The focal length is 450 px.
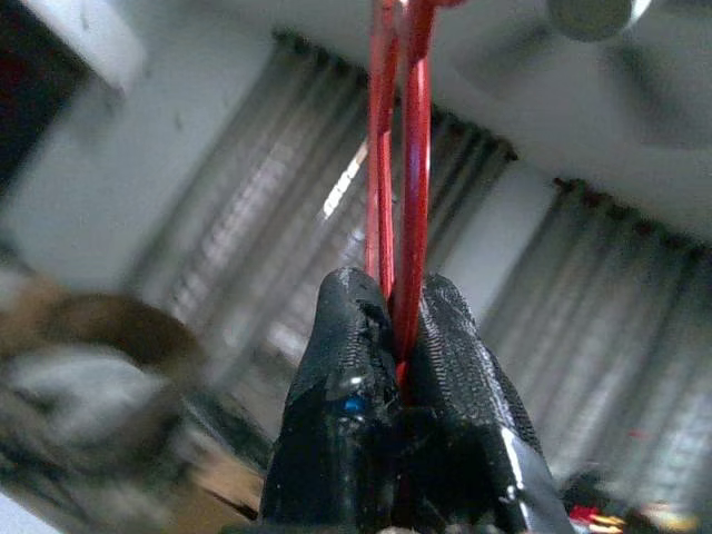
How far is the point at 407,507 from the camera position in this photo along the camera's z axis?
0.203 feet

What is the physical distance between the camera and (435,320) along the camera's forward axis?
0.069 metres

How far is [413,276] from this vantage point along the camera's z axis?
2.61 inches

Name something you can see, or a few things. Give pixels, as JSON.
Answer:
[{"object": "hanger", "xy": [398, 132]}]

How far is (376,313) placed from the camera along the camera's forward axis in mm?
71

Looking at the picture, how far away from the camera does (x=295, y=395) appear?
0.063 metres

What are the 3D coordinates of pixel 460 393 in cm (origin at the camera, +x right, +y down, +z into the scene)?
(1.4, 1.6, 5.9)

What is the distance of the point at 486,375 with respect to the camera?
0.063 metres

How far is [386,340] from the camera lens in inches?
2.67

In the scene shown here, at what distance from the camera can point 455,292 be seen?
7.9 centimetres
